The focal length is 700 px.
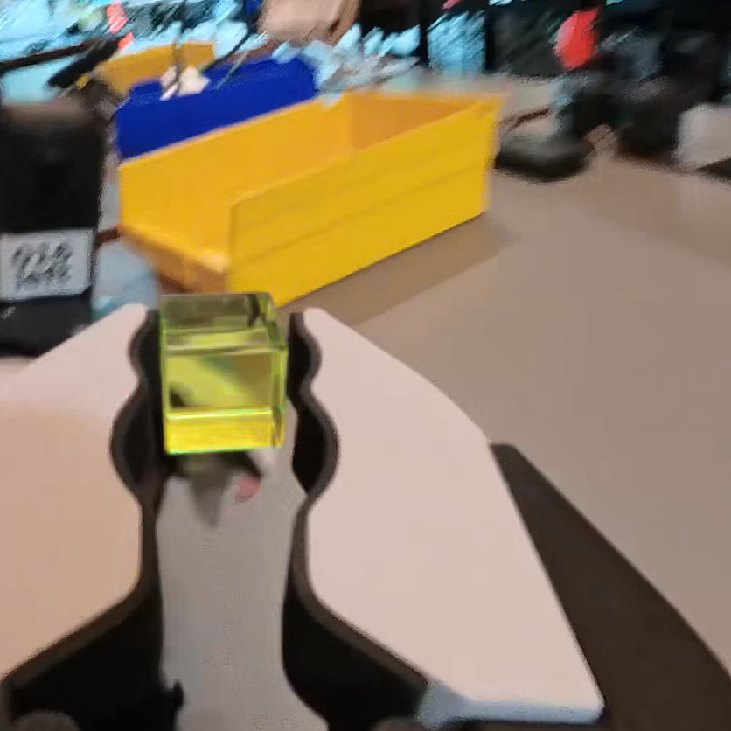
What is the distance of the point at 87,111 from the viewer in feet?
0.83

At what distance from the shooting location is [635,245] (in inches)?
23.70

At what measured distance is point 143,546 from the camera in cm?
7.6

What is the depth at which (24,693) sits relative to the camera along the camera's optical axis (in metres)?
0.06

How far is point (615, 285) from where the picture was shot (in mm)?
549

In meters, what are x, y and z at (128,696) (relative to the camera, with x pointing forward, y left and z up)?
(0.073, 0.026, -0.036)

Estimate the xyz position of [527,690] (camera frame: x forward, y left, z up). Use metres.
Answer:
(0.070, -0.014, -0.030)

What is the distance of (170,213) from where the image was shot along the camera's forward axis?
0.68 m

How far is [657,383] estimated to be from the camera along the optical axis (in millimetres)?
441

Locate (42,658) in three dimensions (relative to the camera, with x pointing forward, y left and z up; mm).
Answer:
(62, 31, -28)

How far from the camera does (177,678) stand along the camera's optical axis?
284 mm

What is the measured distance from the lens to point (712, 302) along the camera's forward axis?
1.690 ft
